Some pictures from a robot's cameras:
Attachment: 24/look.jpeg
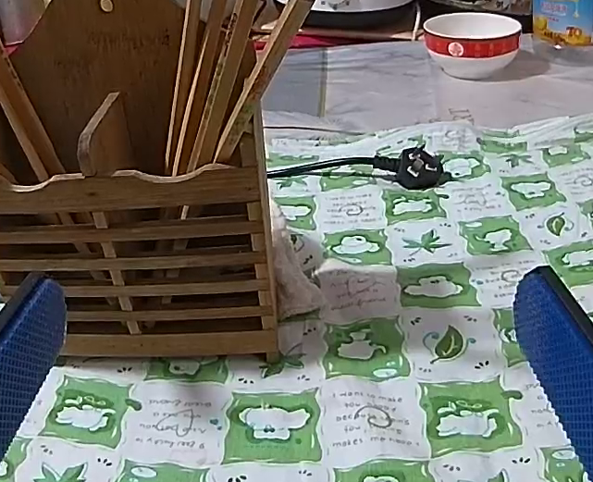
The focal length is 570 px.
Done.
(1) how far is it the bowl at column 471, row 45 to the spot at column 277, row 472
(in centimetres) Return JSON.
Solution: {"estimate_cm": 51}
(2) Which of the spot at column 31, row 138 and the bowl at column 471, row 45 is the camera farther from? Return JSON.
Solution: {"estimate": "bowl at column 471, row 45"}
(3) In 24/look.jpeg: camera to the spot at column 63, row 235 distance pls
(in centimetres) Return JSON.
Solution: {"estimate_cm": 25}
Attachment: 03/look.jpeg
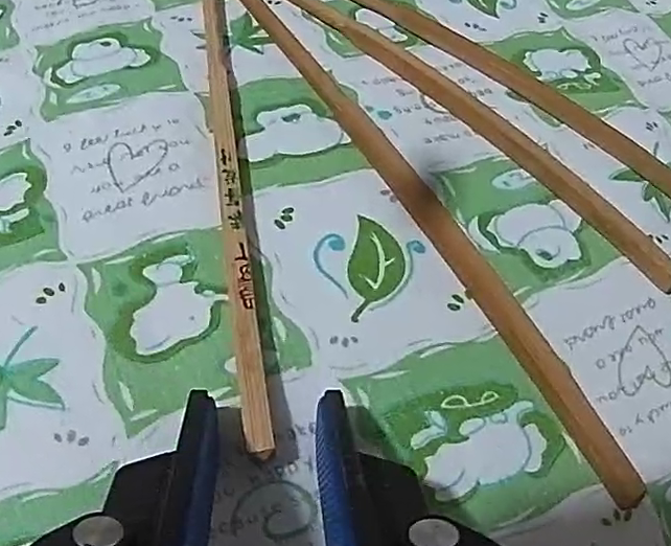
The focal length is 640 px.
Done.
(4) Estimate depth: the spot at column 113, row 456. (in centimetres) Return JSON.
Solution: {"estimate_cm": 12}
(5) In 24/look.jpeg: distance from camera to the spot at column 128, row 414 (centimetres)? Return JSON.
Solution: {"estimate_cm": 27}
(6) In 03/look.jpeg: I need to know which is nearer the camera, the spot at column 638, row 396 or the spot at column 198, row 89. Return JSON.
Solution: {"estimate": "spot at column 638, row 396"}
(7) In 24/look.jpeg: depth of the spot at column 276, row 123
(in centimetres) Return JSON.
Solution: {"estimate_cm": 58}
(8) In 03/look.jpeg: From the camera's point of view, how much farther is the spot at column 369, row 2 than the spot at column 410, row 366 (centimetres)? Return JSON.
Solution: {"estimate_cm": 7}
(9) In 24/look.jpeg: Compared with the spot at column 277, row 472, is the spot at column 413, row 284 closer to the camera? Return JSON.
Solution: {"estimate": false}
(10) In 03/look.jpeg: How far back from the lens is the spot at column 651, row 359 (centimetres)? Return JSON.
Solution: {"estimate_cm": 14}
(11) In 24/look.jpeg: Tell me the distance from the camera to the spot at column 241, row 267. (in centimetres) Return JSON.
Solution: {"estimate_cm": 27}
